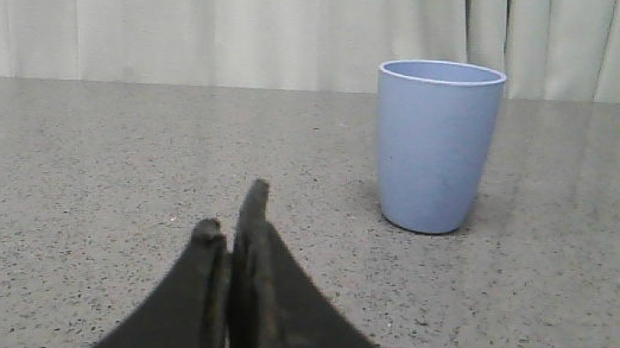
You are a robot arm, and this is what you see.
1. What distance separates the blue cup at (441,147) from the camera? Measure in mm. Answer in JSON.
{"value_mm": 362}
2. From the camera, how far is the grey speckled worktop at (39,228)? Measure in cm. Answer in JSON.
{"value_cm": 37.7}
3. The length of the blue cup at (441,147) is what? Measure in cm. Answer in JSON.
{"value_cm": 12.2}
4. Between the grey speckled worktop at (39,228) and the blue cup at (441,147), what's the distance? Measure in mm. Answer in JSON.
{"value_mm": 260}
